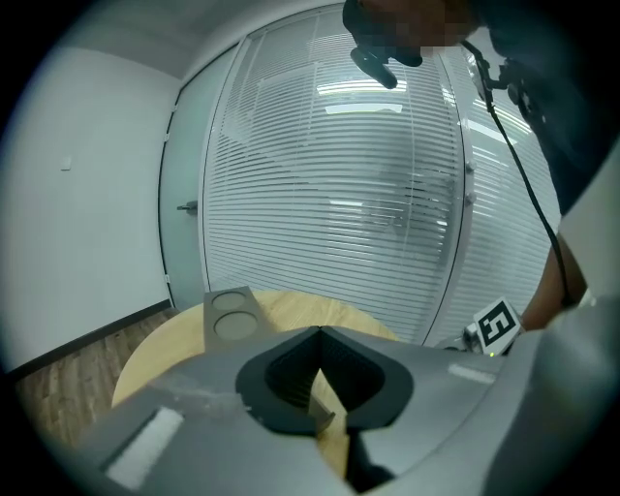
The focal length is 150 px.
How far is the spot at (364,244) from where the picture was taken? I need it in millimetres. Format: JSON
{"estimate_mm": 438}
Where along the depth axis is the spot at (425,158), counting from the camera? I need it in millimetres. Format: JSON
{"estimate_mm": 327}
Find the depth of the spot at (402,231). I need it in millimetres. Format: JSON
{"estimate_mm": 392}
Please identify which of the spot at (427,139) and the spot at (261,161) is nearest the camera. Format: JSON
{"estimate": "spot at (427,139)"}
I'm wondering how far the spot at (427,139) is from the spot at (263,195). I need it in millimetres. Format: JSON
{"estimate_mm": 595}
Let me know whether the spot at (357,275) is farther from the camera than 900 millimetres. Format: JSON
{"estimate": false}
So how far is the spot at (357,275) from the spot at (364,244)? I need it in millimetres. Format: JSON
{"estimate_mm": 103}
